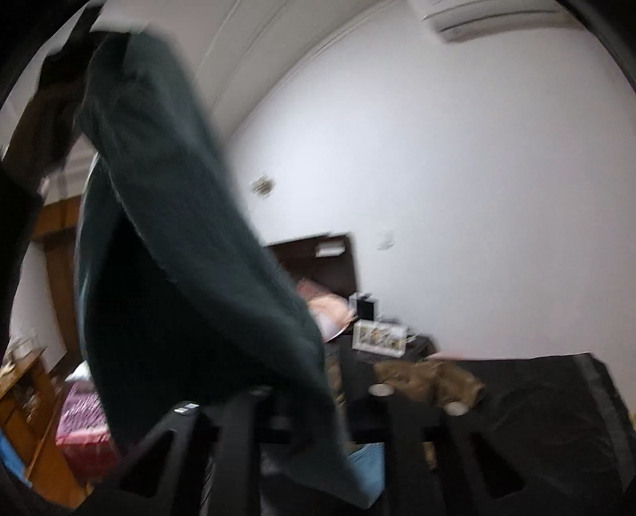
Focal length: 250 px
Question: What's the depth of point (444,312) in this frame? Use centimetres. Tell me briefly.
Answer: Point (444,312) sits 114.5cm from the camera.

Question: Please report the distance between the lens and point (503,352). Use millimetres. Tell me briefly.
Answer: The camera sees point (503,352) at a depth of 901mm.

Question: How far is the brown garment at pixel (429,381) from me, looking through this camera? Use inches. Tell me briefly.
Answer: Relative to the camera, the brown garment at pixel (429,381) sits at a depth of 21.8in.

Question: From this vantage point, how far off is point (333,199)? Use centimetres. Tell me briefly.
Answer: Seen from the camera, point (333,199) lies at a depth of 161.7cm.

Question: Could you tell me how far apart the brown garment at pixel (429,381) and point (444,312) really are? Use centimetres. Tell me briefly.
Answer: As the crow flies, the brown garment at pixel (429,381) to point (444,312) is 69.4cm.

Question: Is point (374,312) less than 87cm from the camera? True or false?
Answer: False

